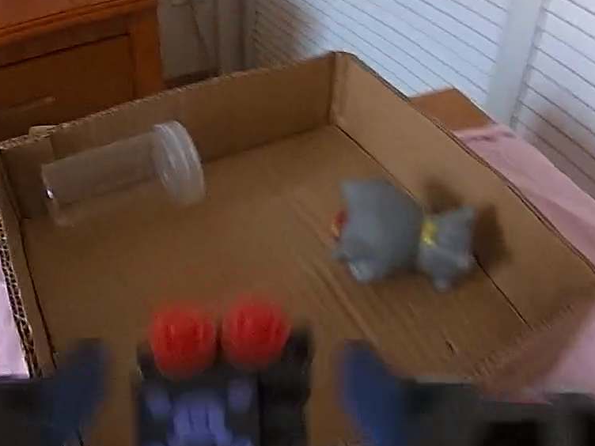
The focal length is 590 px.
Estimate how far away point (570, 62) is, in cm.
55.1
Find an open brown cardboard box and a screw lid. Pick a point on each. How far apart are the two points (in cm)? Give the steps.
Open brown cardboard box: pixel (553, 243), depth ≈ 26.1 cm
Screw lid: pixel (180, 164), depth ≈ 33.7 cm
Gap across the image ≈ 19.3 cm
Depth gap = 33.7 − 26.1 = 7.6 cm
Distance = √(gap across the image² + depth gap²) = √(19.3² + 7.6²) = 20.7 cm
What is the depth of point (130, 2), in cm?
81.9
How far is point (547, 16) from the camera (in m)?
0.557
